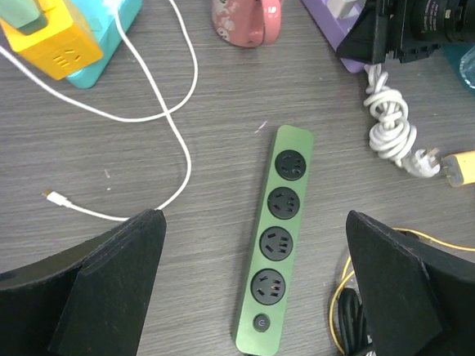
Does the straight-line distance between the gripper's fingertips and the yellow cube socket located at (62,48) exceed 20 centimeters? Format: JSON

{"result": true}

Horizontally in the image, which side of the gripper is the plug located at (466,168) on? Format: JSON

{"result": "right"}

Is the plug down or up from the yellow cube socket as it appears in the image? Format: JSON

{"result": "down"}

